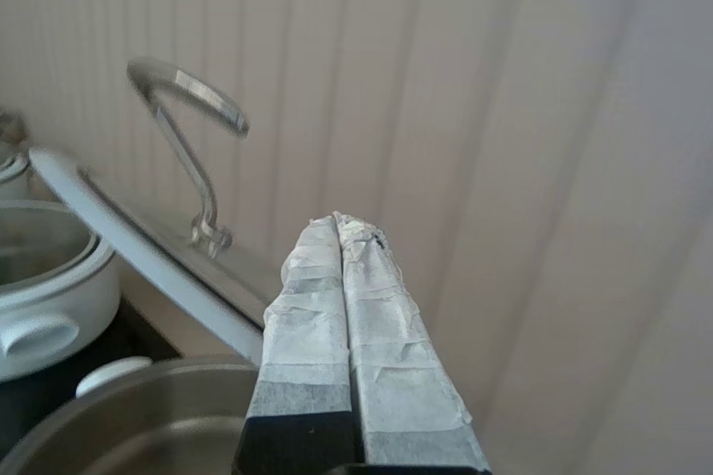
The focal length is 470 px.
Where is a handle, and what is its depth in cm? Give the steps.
Location: (34, 338)
Edges: (36, 316), (43, 357)
Size in the image = √((43 - 36)² + (357 - 316)²) = 42 px
Real size ≈ 4.9 cm
Depth = focal length × real size / size in the image = 470 × 4.9 / 42 = 54.8 cm
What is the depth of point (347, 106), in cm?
41.5
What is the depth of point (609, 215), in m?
0.29
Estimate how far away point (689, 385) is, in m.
0.28
